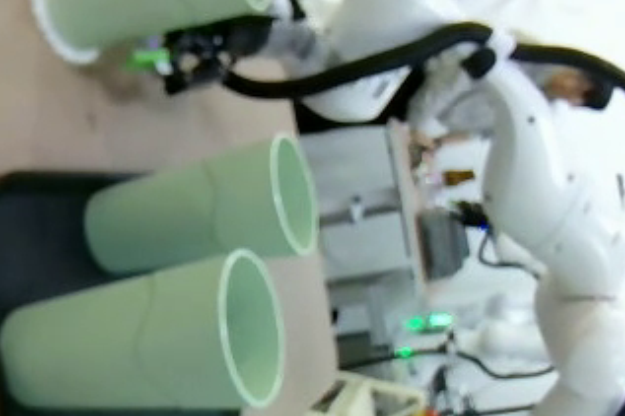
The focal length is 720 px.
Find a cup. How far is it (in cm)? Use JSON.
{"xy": [186, 338], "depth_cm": 36.4}
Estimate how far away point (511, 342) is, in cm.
224.7
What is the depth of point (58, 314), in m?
0.416
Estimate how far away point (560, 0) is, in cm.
260.6
